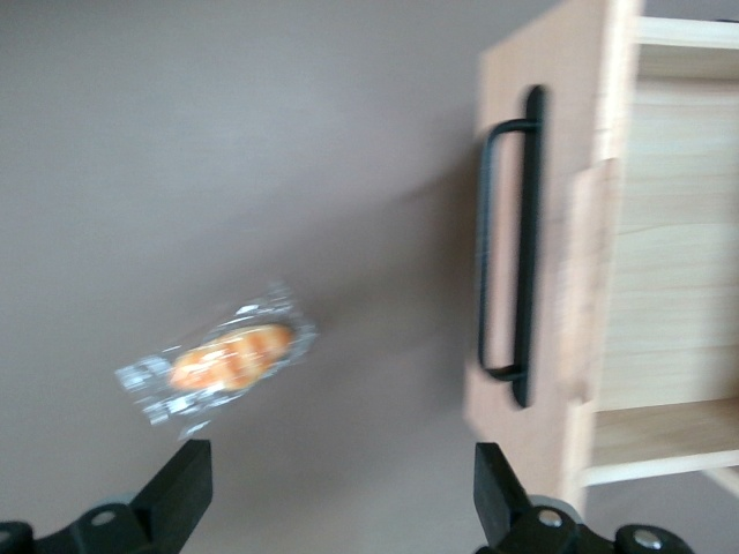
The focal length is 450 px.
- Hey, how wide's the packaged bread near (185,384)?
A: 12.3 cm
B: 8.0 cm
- B: 8.0 cm
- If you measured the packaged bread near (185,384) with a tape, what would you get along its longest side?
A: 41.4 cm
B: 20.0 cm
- B: 20.0 cm
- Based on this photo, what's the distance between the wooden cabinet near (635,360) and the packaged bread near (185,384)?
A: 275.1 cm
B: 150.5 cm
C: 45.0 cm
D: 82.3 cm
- C: 45.0 cm
